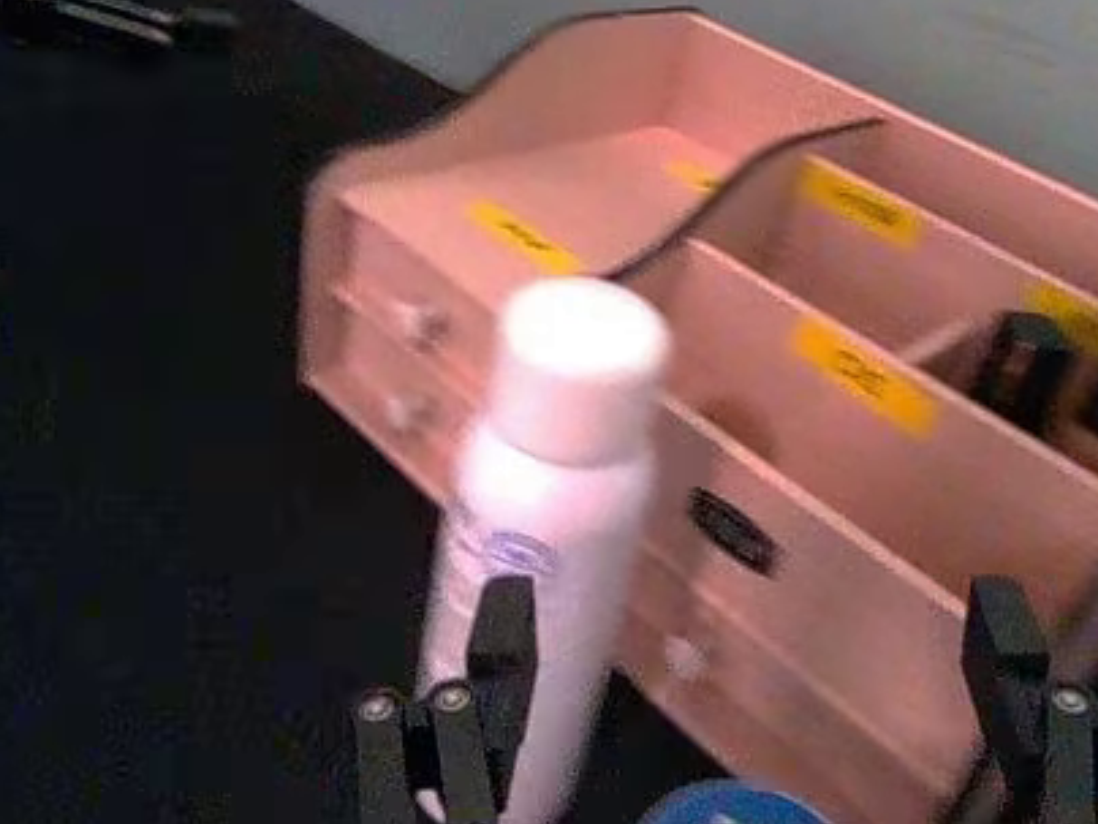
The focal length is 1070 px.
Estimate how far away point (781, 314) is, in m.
0.334
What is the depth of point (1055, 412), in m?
0.329
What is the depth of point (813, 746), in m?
0.296
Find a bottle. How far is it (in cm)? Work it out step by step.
Location: (555, 471)
Opposite edges: (444, 535), (629, 578)
Apparent span = √((629 − 444)² + (578 − 535)²) = 190 px
Real span ≈ 4.1 cm
Distance = focal length × real span / apparent span = 1070 × 4.1 / 190 = 23.1 cm
